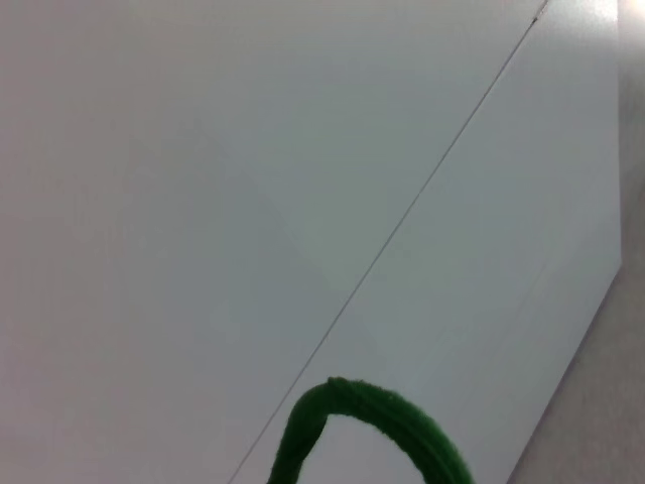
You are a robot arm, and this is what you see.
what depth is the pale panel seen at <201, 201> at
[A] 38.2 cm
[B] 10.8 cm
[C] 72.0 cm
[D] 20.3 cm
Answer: [A]
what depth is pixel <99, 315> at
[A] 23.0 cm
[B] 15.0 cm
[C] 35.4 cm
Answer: [C]
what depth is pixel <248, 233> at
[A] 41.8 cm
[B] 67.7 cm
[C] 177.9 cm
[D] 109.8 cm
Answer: [A]
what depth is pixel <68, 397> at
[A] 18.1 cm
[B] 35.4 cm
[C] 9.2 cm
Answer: [B]
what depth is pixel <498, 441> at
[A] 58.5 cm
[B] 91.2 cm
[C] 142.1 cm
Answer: [B]
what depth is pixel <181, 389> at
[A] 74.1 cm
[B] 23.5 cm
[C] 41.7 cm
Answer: [C]
